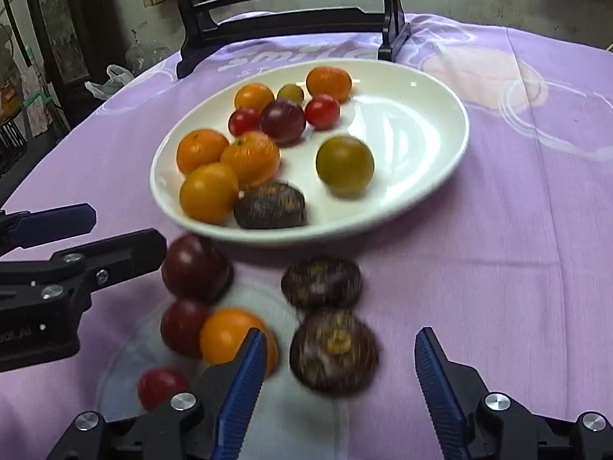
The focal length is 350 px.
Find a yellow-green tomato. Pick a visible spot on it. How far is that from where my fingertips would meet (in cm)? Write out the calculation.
Where the fingertips would meet: at (345, 343), depth ≈ 12.9 cm
Yellow-green tomato: at (345, 165), depth ≈ 21.2 cm
Forward = object depth - fingertip depth = 21.2 - 12.9 = 8.3 cm
Right of the fingertips ≈ 0.1 cm
Down from the fingertips ≈ -8.9 cm
Total distance = sqrt(forward^2 + right^2 + down^2) = sqrt(8.3^2 + 0.1^2 + (-8.9)^2) = 12.2 cm
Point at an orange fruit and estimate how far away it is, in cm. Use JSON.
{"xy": [232, 336], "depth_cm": 15.3}
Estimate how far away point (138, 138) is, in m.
0.343
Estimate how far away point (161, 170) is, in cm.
24.3
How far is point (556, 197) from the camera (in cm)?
21.5
